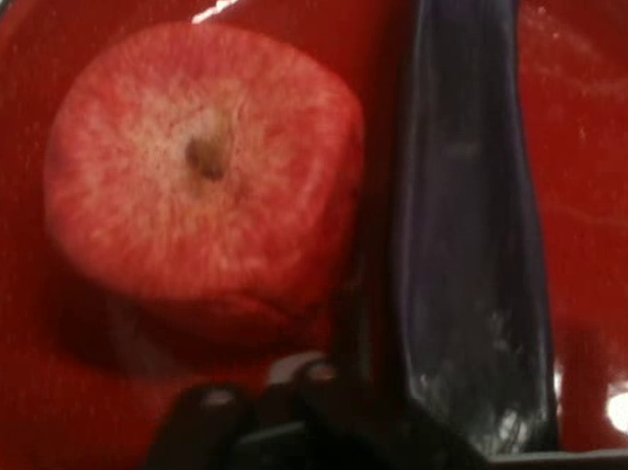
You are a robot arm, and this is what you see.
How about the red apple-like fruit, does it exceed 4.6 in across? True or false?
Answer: false
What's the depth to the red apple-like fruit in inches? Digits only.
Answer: 7.1
